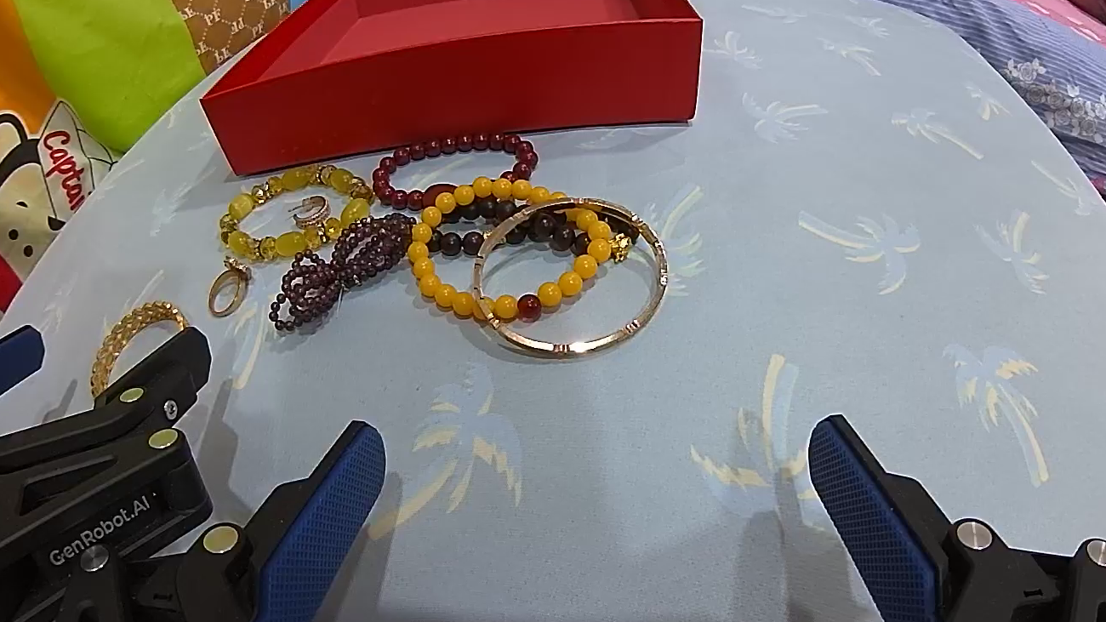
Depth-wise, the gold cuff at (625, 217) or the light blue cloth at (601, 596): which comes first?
the light blue cloth
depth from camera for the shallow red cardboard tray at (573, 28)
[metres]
around 0.194 m
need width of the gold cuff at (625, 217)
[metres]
around 0.066 m
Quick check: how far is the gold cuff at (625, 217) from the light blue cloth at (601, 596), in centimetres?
around 12.0 cm
